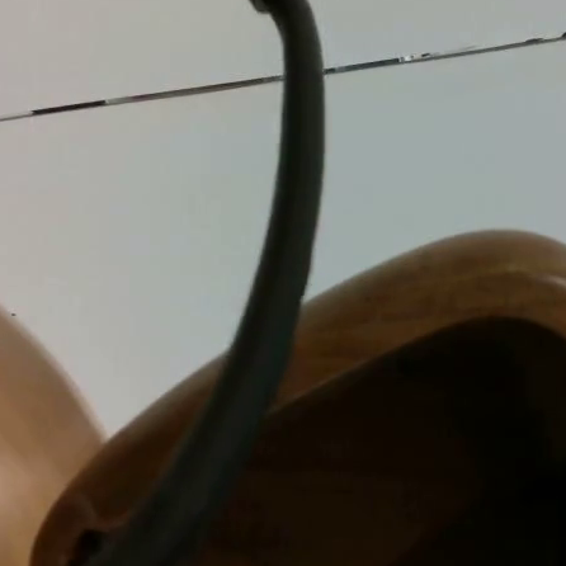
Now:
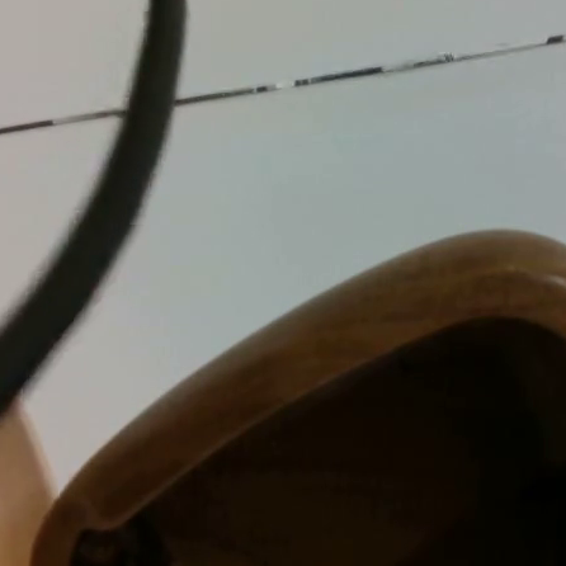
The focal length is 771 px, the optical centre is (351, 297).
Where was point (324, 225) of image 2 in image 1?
[370, 202]
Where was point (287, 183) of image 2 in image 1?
[335, 159]
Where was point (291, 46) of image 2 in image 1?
[344, 22]
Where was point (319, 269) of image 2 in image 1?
[363, 246]
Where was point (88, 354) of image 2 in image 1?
[132, 324]
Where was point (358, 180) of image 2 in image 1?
[406, 158]
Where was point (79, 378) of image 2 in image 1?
[123, 347]
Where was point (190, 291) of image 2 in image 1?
[235, 264]
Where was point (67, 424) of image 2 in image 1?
[111, 391]
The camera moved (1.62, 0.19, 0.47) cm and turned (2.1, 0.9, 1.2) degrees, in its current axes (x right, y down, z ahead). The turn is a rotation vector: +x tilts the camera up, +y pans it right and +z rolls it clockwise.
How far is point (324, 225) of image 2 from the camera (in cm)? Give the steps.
Match in image 1: (370, 202)
Lens distortion: small
With the camera's turn undone = (370, 202) rotated by (-2.1, -0.9, -1.2) degrees = (356, 230)
Disparity in x = 356 - 324 = 32 px
Pixels from centre = 356 - 351 = 5 px
Depth = (focal length * move right - pixels from centre * move ahead) / disparity = (771 * 1.62 - 5 * 0.47) / 32 = (1249.02 - 2.35) / 32 = 1246.67 / 32 = 39.0 cm
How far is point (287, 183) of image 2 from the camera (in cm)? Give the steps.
Match in image 1: (335, 159)
Lens distortion: small
With the camera's turn undone = (335, 159) rotated by (-2.1, -0.9, -1.2) degrees = (320, 188)
Disparity in x = 320 - 287 = 33 px
Pixels from centre = 320 - 351 = -31 px
Depth = (focal length * move right - pixels from centre * move ahead) / disparity = (771 * 1.62 - (-31) * 0.47) / 33 = (1249.02 - (-14.57)) / 33 = 1263.59 / 33 = 38.3 cm
